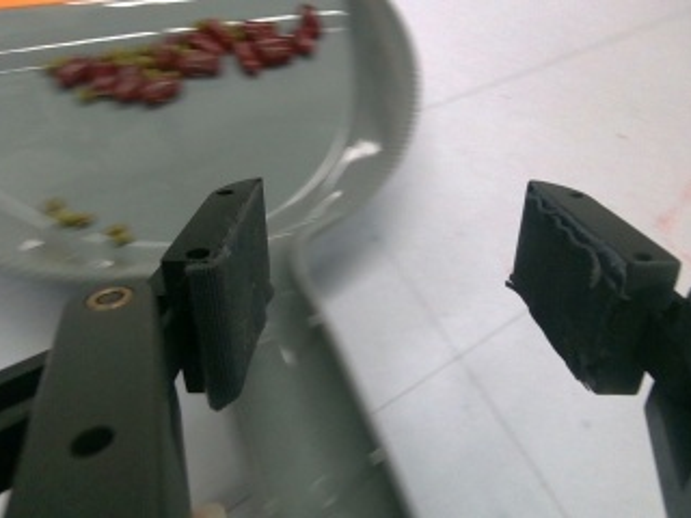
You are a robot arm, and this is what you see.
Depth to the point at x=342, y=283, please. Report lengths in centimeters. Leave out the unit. 15.7
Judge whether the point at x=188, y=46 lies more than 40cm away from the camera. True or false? False
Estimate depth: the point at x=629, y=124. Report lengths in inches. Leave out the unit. 8.5
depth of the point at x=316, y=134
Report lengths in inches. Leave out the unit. 7.2
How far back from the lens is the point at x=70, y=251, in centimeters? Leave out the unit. 14.6
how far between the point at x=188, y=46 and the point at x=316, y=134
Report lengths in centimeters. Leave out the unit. 6.4
